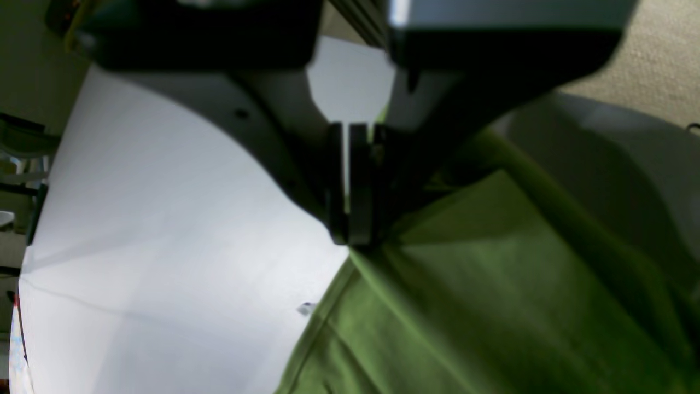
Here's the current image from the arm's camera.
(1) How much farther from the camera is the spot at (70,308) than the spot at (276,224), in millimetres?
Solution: 209 millimetres
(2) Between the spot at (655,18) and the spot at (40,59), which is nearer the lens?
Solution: the spot at (655,18)
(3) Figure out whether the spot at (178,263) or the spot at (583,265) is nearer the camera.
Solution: the spot at (583,265)
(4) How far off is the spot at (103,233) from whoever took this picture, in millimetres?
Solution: 407 millimetres
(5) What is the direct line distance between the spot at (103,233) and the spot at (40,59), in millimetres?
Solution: 1648 millimetres
